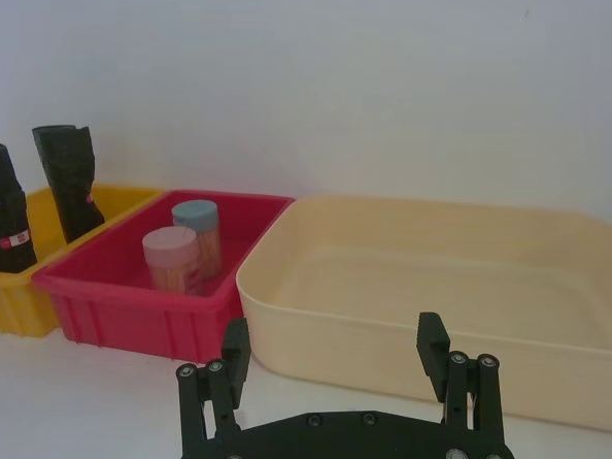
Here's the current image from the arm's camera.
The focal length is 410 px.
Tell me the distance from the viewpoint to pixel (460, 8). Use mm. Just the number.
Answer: 405
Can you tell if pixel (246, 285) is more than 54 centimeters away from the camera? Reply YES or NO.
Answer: NO
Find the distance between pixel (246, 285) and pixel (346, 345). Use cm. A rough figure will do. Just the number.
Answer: 10
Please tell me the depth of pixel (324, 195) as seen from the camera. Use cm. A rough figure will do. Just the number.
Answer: 50
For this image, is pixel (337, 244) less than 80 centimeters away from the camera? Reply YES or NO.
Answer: YES
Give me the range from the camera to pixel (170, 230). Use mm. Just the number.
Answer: 400
